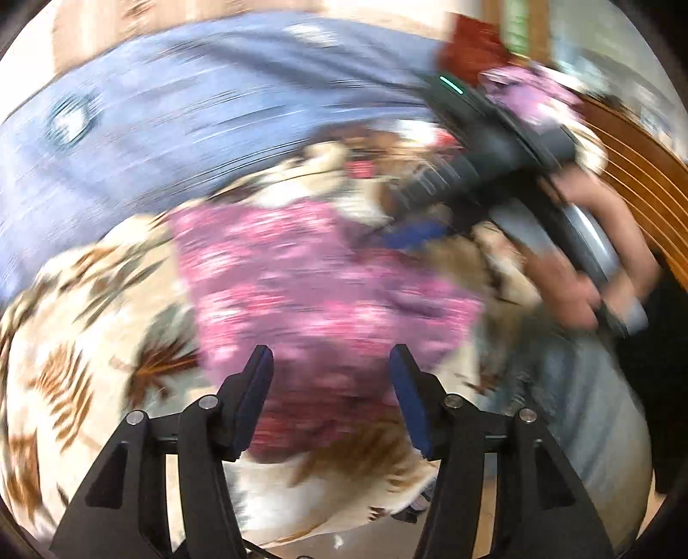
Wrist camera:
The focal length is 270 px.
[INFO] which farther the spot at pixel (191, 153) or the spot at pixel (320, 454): the spot at pixel (191, 153)
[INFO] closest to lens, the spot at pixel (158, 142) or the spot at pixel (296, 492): the spot at pixel (296, 492)
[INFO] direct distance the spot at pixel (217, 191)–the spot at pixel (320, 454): 46.0 centimeters
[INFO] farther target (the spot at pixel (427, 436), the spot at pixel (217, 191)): the spot at pixel (217, 191)
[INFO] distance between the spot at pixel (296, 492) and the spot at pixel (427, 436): 16.1 centimeters
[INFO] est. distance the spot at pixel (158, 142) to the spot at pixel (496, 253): 59.7 centimeters
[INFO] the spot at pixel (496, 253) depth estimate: 32.1 centimeters
